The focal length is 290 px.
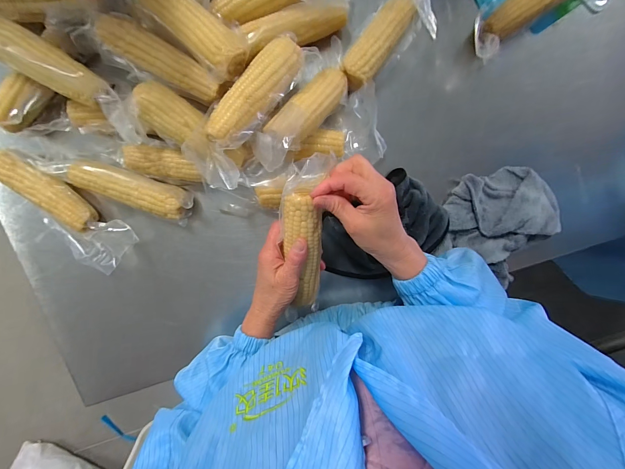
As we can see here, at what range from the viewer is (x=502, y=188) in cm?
46.2

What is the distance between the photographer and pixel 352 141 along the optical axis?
1.429 ft

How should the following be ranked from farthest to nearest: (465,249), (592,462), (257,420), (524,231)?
(524,231)
(465,249)
(257,420)
(592,462)

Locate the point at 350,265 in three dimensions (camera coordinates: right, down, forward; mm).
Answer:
(60, 50, 465)

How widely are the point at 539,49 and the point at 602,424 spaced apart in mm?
530

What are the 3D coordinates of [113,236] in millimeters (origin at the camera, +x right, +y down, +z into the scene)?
(-314, 3, 448)

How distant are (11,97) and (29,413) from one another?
178.8 cm

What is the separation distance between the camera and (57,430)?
1404mm

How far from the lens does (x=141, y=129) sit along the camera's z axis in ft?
1.219

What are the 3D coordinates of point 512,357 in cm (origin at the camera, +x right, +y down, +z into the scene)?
(17.0, 10.4, 25.0)

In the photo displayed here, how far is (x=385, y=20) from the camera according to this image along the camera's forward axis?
1.313 ft

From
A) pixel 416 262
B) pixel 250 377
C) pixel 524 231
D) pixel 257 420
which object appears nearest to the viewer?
pixel 257 420

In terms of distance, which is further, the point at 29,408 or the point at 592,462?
the point at 29,408

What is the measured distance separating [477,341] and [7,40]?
1.981ft

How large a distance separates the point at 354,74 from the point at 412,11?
11.1 centimetres

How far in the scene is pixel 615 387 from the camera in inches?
10.48

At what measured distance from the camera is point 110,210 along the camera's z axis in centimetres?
46.5

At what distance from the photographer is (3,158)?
0.399 metres

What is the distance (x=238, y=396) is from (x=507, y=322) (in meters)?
0.265

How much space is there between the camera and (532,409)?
8.34 inches

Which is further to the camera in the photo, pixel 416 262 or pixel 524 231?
pixel 524 231

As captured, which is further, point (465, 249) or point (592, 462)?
point (465, 249)

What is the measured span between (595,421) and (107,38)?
0.583 m
